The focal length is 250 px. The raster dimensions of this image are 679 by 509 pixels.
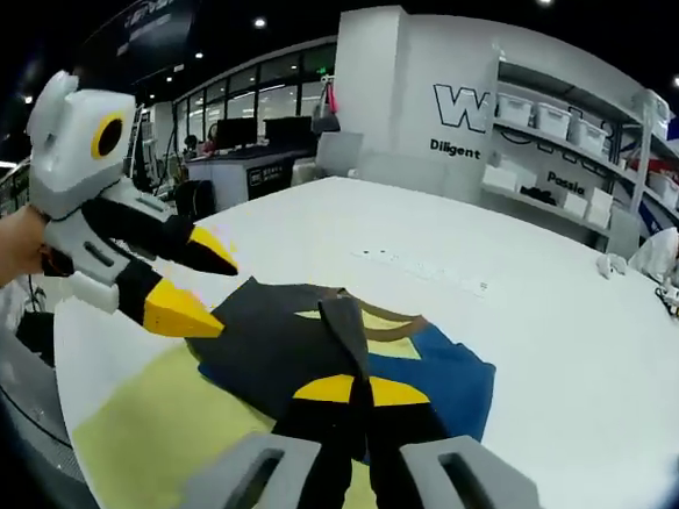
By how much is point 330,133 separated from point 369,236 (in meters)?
2.010

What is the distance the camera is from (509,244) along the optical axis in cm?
53.8

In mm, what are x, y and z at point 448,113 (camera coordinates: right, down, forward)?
(1053, -1425, 1976)

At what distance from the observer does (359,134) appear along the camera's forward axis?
208.5 centimetres

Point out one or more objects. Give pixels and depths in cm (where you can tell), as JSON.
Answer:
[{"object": "yellow template", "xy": [144, 438]}, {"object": "dark garment", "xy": [274, 343], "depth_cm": 26.1}]

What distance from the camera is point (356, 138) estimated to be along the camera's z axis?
210.0cm

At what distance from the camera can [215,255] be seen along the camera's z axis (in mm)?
168

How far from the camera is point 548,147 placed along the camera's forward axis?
1556 millimetres

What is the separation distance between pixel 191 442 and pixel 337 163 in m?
2.313

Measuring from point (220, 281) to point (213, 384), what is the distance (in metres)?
0.195

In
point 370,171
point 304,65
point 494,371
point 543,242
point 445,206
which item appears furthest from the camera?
point 304,65

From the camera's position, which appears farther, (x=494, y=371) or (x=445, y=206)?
(x=445, y=206)

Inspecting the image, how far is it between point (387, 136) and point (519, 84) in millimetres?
1464

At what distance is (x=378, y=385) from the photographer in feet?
0.302

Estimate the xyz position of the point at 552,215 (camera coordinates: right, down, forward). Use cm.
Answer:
(198.6, -39.5, 163.5)

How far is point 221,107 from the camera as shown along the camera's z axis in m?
3.903

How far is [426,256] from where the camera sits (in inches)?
18.20
